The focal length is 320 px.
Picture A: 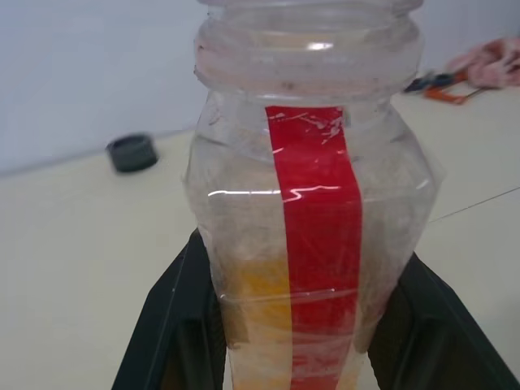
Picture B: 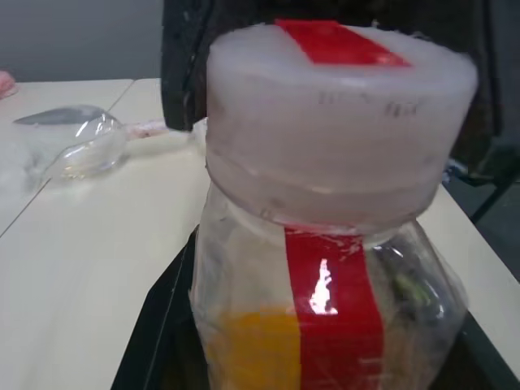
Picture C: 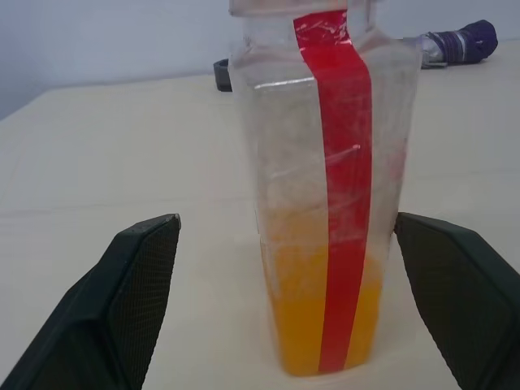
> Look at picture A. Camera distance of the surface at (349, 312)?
Estimated at 6.3 centimetres.
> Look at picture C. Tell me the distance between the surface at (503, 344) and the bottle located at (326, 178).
Straight line: 5.2 centimetres.
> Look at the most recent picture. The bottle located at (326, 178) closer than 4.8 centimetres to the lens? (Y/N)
N
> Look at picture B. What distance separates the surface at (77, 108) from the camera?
The camera is 33.3 centimetres from the surface at (77, 108).
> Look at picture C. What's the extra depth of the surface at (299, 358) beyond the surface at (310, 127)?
By about 5.1 centimetres.
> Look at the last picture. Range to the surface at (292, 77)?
Roughly 7.4 centimetres.
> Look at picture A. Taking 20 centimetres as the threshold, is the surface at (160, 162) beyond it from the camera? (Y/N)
Y
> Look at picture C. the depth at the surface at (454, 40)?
46.2 centimetres from the camera.
